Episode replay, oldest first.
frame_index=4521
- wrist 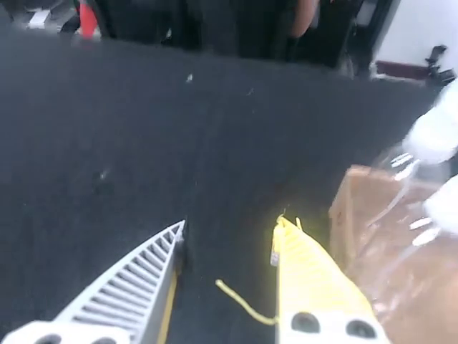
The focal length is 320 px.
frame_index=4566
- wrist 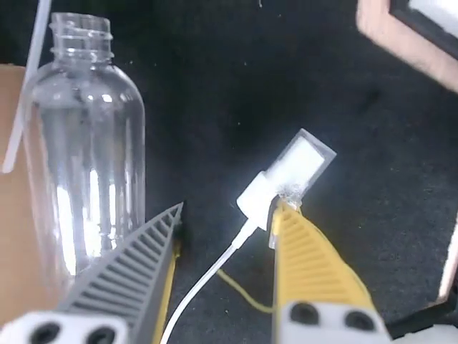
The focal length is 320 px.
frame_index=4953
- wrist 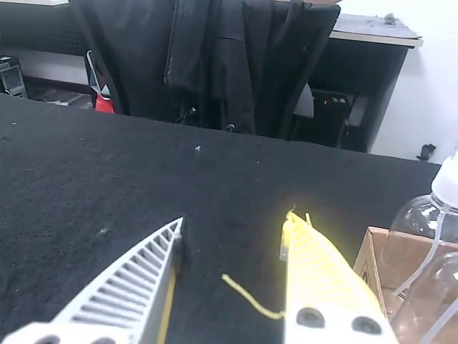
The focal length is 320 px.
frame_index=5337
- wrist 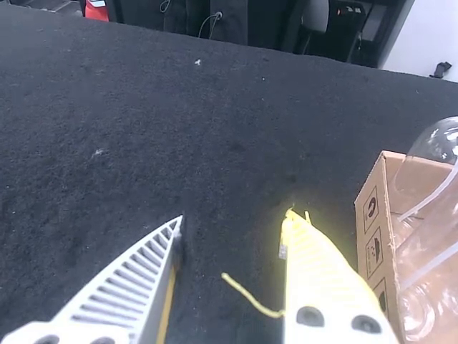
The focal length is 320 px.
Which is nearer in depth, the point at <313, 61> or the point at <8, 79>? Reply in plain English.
The point at <8, 79>.
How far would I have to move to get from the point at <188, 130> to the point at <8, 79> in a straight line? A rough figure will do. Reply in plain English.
Straight line: 24 centimetres.
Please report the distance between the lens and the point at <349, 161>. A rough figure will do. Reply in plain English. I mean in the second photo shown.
Approximately 16 centimetres.
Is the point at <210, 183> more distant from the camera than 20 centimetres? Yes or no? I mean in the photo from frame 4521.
yes
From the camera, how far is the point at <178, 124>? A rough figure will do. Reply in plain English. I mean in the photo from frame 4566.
It's 17 centimetres away.
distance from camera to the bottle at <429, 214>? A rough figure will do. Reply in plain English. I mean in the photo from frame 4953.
Close to 18 centimetres.
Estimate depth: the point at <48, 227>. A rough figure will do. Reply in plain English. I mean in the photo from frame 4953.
About 33 centimetres.
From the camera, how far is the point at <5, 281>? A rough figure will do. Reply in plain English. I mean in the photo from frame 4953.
Somewhere near 27 centimetres.
